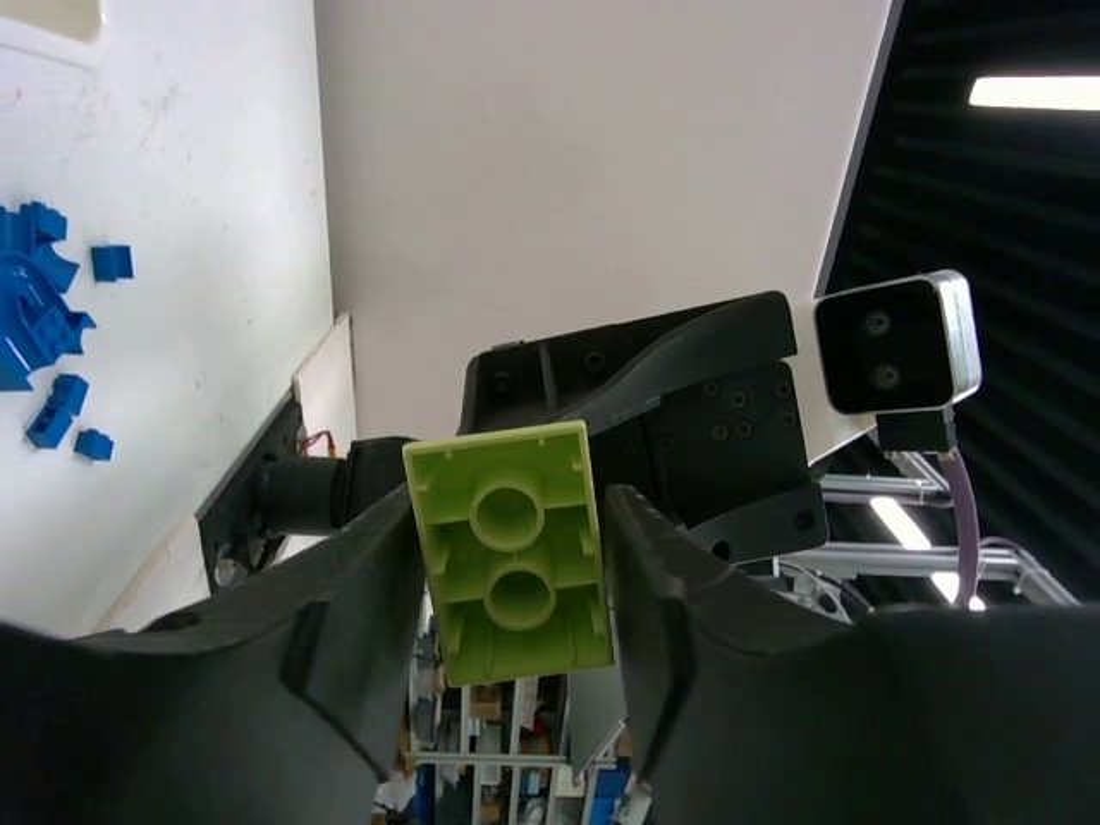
(1) Before I do anything, I need to know how wide the yellow-green plastic brick at column 502, row 499 is. I need it in m. Number only.
Solution: 0.033
(2) Report the depth value at the tiny blue lego at column 93, row 446. I need it in m. Number only.
Solution: 0.299
